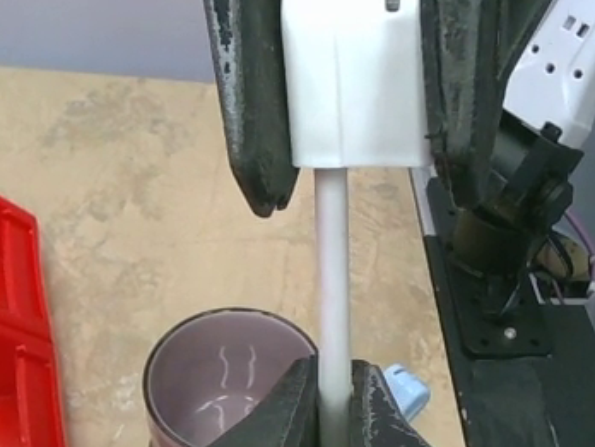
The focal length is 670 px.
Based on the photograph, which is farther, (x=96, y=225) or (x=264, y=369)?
(x=96, y=225)

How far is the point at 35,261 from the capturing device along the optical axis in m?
0.47

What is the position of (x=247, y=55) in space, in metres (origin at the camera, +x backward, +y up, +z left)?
(-0.092, 0.022, 0.007)

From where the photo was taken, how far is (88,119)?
65.1cm

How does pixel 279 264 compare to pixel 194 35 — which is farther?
pixel 194 35

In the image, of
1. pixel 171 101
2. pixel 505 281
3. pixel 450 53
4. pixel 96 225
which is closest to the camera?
pixel 450 53

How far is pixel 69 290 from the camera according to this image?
50.3cm

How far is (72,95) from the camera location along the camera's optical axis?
26.61 inches

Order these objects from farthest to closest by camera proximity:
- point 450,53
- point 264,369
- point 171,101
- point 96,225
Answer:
point 171,101
point 96,225
point 264,369
point 450,53

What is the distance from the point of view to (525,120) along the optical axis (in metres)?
0.43

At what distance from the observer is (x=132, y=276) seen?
51.8cm

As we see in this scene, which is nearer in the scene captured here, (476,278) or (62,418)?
(62,418)

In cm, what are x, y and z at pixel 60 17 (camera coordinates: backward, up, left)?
(-70.8, 20.4, 23.4)

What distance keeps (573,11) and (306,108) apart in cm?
38.0

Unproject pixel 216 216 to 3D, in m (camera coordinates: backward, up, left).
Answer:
(-0.571, 0.005, 0.066)

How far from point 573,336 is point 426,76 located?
0.47m

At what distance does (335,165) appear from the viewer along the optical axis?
0.10 metres

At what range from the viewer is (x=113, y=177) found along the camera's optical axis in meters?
0.60

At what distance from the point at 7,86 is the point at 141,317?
0.32 metres

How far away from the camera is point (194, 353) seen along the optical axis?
1.183 feet

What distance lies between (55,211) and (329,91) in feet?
1.65

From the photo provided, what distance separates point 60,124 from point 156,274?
0.21 m

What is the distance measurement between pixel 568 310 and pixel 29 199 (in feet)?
1.46
